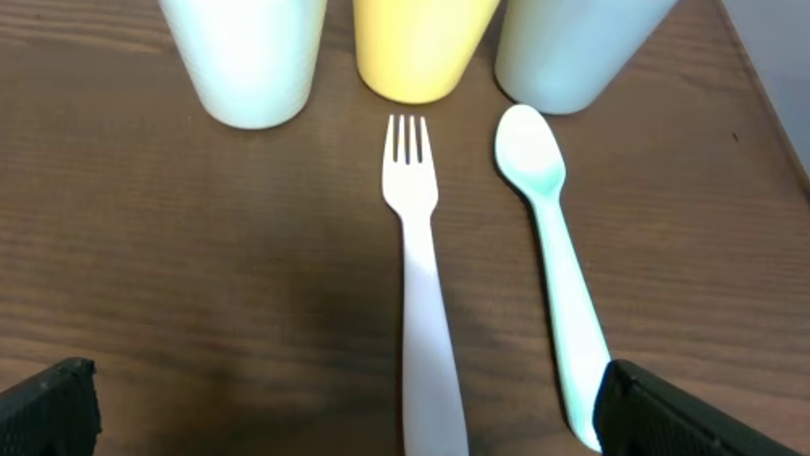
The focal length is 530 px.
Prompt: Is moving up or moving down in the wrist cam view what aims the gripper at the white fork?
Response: down

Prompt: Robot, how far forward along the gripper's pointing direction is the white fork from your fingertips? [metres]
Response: 0.071

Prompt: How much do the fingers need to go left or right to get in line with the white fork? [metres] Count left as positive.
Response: -0.034

